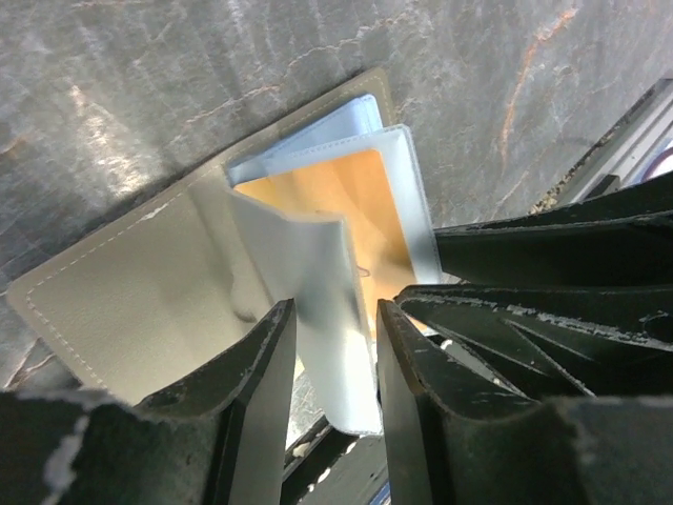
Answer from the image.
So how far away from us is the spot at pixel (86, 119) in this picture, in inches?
5.2 in
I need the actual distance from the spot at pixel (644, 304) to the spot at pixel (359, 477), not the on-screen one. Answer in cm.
20.1 cm
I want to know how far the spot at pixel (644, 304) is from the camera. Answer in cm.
12.5 cm
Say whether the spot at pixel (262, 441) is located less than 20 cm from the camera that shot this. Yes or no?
Yes
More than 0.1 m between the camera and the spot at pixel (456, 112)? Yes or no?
Yes
